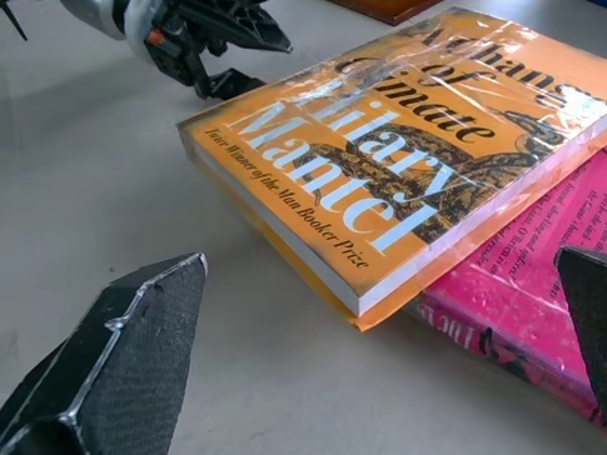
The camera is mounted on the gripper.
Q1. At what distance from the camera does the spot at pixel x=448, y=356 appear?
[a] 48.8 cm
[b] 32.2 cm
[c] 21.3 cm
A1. c

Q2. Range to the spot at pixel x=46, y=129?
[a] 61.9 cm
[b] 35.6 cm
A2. b

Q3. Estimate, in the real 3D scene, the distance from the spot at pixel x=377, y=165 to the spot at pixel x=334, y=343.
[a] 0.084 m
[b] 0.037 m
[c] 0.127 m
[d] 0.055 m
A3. a

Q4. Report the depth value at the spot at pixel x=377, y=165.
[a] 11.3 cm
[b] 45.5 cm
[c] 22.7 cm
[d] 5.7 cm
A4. c

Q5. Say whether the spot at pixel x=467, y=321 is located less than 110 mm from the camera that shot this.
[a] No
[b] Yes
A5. a

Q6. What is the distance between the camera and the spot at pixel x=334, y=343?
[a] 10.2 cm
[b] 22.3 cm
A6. b

